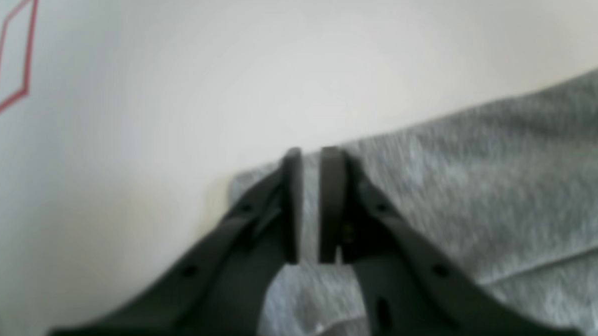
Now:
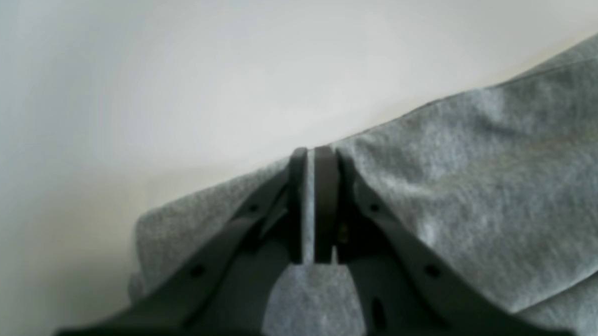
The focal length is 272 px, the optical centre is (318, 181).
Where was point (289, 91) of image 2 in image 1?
[333, 68]
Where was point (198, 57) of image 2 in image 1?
[269, 50]
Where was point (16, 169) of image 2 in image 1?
[139, 135]
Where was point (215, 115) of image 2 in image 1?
[281, 88]
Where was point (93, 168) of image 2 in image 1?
[194, 131]
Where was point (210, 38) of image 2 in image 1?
[278, 36]
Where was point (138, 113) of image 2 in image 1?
[226, 91]
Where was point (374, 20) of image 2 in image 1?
[396, 15]
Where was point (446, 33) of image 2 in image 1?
[450, 20]
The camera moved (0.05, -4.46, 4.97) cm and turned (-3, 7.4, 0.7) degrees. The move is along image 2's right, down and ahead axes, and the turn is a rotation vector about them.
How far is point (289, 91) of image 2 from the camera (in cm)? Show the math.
In image 1: (333, 68)
Lens distortion: small
With the camera's turn undone = (333, 68) rotated by (3, -7.4, -0.7) degrees = (296, 51)
Parallax in y = 51 - 91 = -40 px
Pixels from centre = 51 - 181 = -130 px
Depth = (focal length × move down - pixels from centre × move ahead) / parallax = (272 × (-4.46) - (-130) × 4.97) / (-40) = (-1213.12 - (-646.1)) / (-40) = -567.02 / (-40) = 14.2 cm
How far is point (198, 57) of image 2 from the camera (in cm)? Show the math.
In image 1: (269, 50)
Lens distortion: small
With the camera's turn undone = (269, 50) rotated by (3, -7.4, -0.7) degrees = (228, 28)
Parallax in x = 228 - 198 = 30 px
Pixels from centre = 228 - 318 = -90 px
Depth = (focal length × move right - pixels from centre × move ahead) / parallax = (272 × 0.05 - (-90) × 4.97) / 30 = (13.6 - (-447.3)) / 30 = 460.9 / 30 = 15.4 cm
